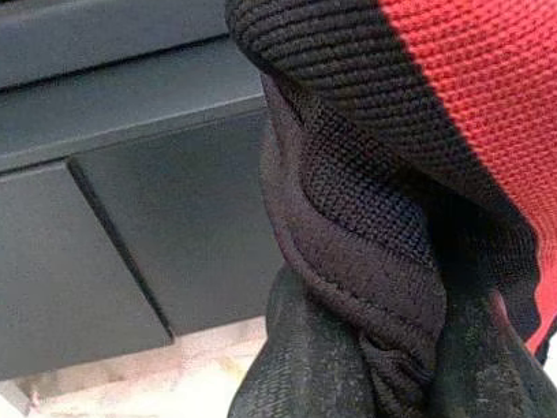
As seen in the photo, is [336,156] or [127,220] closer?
[336,156]

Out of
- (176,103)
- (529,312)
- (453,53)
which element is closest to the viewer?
(453,53)

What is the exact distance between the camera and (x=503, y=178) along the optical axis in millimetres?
59

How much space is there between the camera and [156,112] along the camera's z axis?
22.48 inches

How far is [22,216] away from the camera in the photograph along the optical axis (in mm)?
623

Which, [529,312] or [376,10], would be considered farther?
[529,312]

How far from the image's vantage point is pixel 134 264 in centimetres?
69.4

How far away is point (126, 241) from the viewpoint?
66.7 centimetres

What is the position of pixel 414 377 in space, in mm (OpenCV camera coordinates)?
(16, 20, 63)

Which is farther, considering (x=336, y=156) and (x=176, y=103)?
(x=176, y=103)

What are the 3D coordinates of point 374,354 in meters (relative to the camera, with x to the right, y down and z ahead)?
(0.011, 0.017, 0.063)

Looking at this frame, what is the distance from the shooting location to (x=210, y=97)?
0.56 meters

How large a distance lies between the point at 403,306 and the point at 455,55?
0.094 feet

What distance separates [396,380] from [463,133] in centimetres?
2.9

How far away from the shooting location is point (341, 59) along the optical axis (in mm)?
57

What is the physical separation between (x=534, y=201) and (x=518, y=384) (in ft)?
0.07

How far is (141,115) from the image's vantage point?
574 mm

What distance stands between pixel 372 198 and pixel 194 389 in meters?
0.99

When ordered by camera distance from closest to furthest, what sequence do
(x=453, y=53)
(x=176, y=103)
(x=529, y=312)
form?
(x=453, y=53)
(x=529, y=312)
(x=176, y=103)

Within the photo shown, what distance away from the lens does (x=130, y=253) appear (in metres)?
0.68

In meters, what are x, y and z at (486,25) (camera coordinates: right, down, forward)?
(0.020, -0.018, 0.052)
